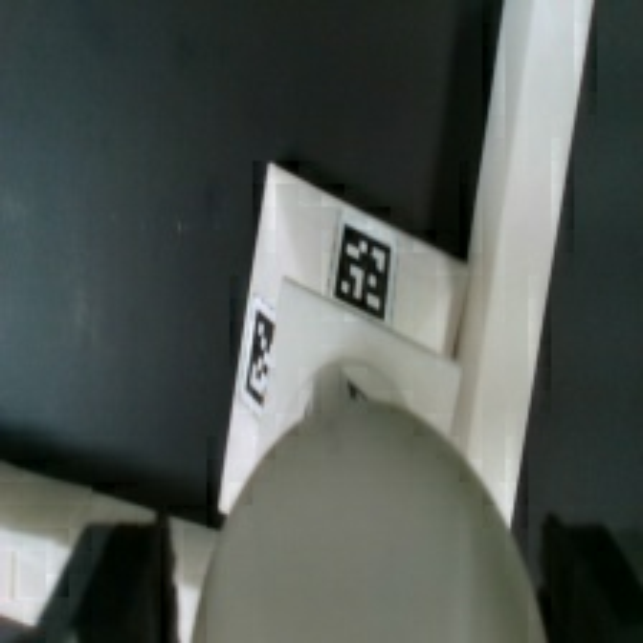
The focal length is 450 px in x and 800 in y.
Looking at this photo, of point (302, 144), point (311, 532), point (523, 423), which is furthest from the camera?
point (302, 144)

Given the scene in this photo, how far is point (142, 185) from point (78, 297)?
0.039 m

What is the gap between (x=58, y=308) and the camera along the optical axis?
7.67 inches

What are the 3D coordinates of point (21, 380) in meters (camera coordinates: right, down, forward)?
(-0.133, 0.016, 0.198)

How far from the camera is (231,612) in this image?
70 millimetres

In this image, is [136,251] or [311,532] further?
[136,251]

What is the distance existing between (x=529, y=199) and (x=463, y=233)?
0.035 meters

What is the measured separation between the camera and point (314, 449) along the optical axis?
0.077m

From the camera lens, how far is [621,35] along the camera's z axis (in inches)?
7.24

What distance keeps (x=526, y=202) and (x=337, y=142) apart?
0.074m

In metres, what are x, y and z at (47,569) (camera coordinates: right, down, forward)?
(-0.111, 0.057, 0.181)

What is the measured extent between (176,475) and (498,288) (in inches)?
5.57

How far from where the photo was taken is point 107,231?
0.192m

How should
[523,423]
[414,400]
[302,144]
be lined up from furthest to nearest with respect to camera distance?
[302,144] → [523,423] → [414,400]

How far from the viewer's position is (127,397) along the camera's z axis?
0.652 feet

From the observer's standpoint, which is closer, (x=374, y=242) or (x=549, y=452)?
(x=374, y=242)

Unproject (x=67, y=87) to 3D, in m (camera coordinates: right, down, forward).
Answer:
(-0.105, -0.053, 0.186)

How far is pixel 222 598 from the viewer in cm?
7.1

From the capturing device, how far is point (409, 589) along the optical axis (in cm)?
6.8

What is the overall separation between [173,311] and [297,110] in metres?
0.071

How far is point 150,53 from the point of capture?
0.184 meters

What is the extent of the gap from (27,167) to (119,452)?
77 millimetres
